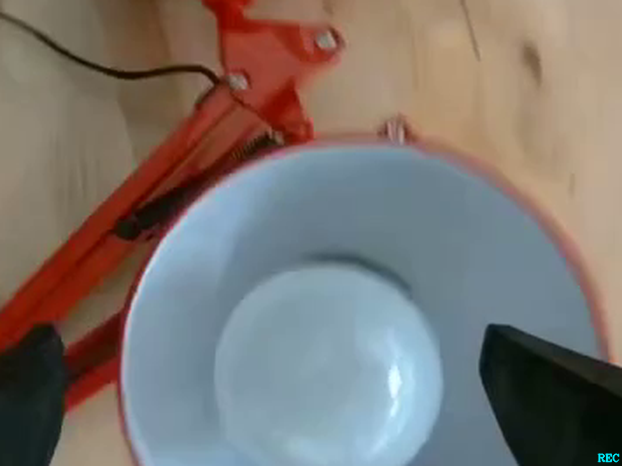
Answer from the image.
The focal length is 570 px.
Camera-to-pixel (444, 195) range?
15cm.

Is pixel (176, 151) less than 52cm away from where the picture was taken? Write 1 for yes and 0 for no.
1

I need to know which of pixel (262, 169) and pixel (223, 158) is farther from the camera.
Pixel (223, 158).

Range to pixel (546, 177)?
30cm.

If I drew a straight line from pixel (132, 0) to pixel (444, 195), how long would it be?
20cm.

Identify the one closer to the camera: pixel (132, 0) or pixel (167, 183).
Pixel (167, 183).

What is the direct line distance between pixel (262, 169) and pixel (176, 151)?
9cm.

